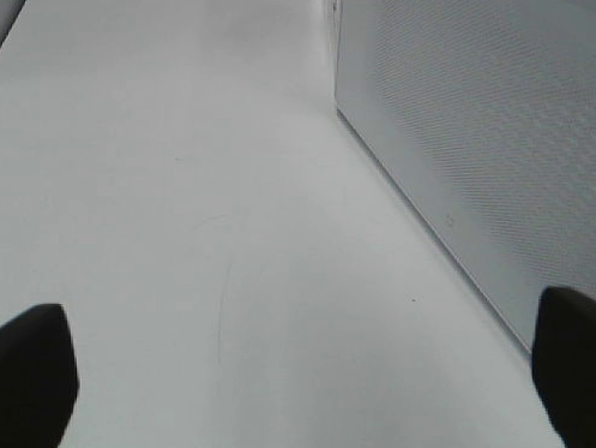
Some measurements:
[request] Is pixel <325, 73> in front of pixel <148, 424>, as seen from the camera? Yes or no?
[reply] No
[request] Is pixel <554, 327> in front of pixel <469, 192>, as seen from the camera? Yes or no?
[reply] Yes
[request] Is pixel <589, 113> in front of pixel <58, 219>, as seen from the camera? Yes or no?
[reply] Yes
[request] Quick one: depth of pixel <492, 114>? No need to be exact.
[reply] 34 cm
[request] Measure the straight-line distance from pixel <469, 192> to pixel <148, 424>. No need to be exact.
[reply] 25 cm
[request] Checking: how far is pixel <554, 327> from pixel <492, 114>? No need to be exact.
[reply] 24 cm
